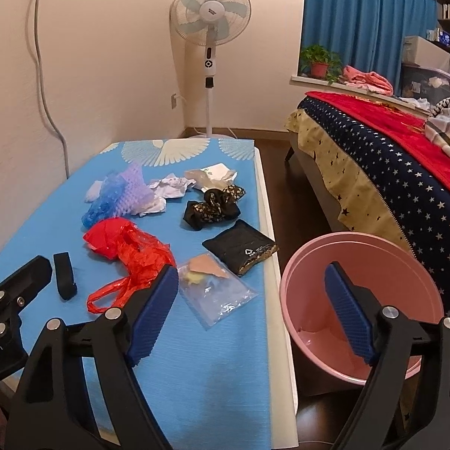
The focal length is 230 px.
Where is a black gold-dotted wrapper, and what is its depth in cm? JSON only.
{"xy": [214, 206], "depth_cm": 33.5}
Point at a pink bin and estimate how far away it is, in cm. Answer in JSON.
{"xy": [396, 278], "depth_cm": 32.1}
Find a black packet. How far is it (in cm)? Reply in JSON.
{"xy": [240, 247], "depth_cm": 30.3}
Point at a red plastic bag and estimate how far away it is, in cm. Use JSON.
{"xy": [131, 251], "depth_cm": 25.7}
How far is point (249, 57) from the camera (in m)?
1.302
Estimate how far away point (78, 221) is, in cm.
32.5
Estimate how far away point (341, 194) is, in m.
0.597
